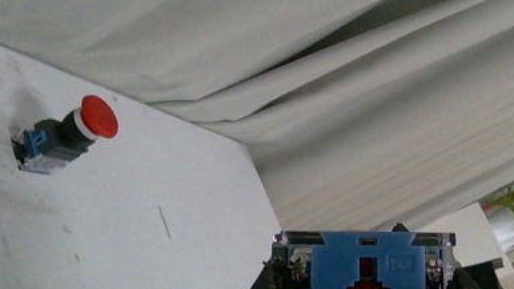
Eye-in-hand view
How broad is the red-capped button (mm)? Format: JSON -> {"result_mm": 34}
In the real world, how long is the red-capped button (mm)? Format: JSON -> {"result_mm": 86}
